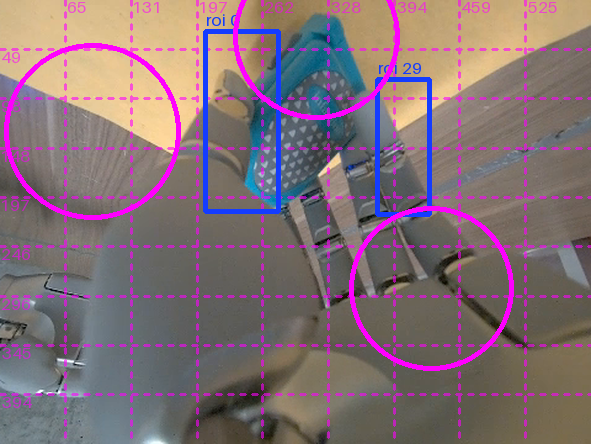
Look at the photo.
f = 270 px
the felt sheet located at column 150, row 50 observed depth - 187 millimetres.
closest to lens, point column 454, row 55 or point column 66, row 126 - Point column 454, row 55.
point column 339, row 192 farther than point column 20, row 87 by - 112 millimetres.
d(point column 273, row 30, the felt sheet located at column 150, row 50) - 87 millimetres.
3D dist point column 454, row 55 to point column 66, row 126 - 321 millimetres.
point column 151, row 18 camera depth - 171 millimetres.
